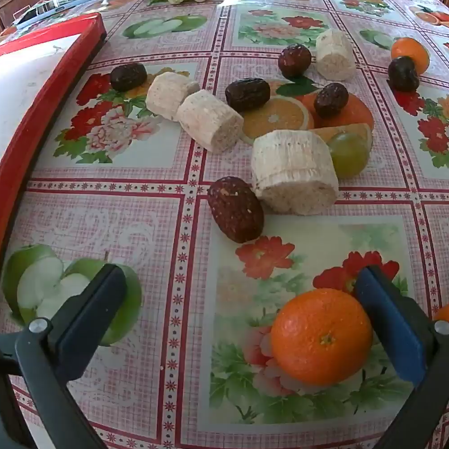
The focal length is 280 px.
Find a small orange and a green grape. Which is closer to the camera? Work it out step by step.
Small orange: pixel (405, 46), depth ~ 17.2 cm
Green grape: pixel (348, 148), depth ~ 12.4 cm
Depths: 12.4 < 17.2
Closer: green grape
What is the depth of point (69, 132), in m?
0.16
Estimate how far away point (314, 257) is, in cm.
11.6
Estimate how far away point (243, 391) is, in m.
0.09
